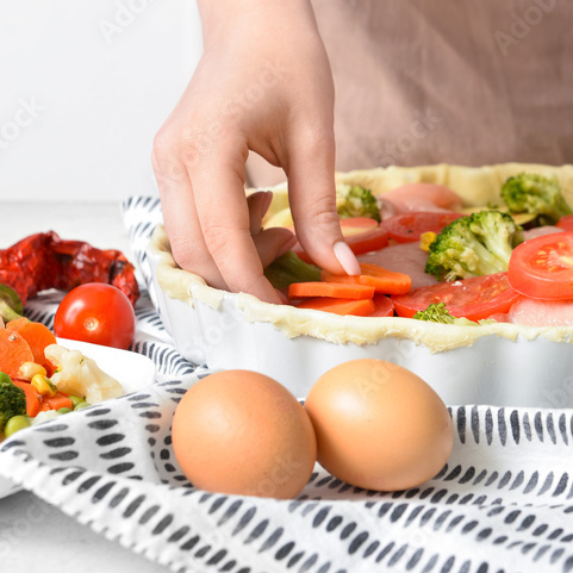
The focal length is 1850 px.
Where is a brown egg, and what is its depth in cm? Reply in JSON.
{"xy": [379, 425], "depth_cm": 63.6}
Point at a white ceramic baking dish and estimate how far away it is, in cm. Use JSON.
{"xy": [511, 349], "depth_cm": 69.7}
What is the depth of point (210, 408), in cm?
62.7
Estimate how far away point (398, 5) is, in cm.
108.0
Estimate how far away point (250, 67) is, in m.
0.747
